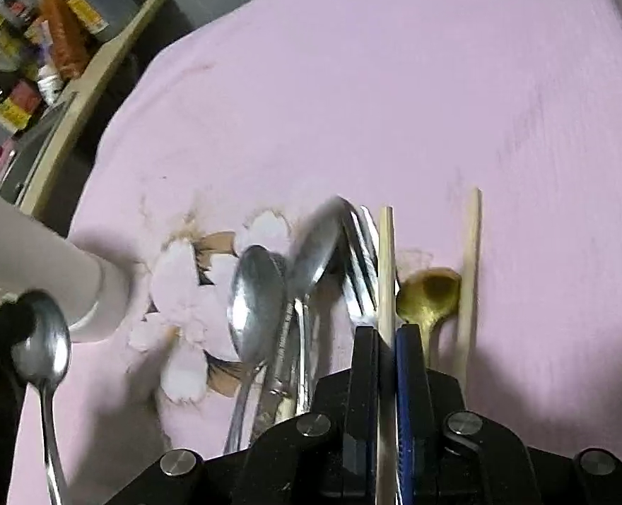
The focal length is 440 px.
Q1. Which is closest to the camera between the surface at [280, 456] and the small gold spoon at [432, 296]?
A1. The surface at [280, 456].

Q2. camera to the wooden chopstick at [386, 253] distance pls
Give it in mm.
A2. 152 millimeters.

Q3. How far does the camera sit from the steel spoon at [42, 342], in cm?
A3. 17.2 centimeters.

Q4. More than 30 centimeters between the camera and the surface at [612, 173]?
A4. No.

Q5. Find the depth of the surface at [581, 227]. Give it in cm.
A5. 14.3 centimeters.

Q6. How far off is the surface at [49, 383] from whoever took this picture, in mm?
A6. 171 millimeters.

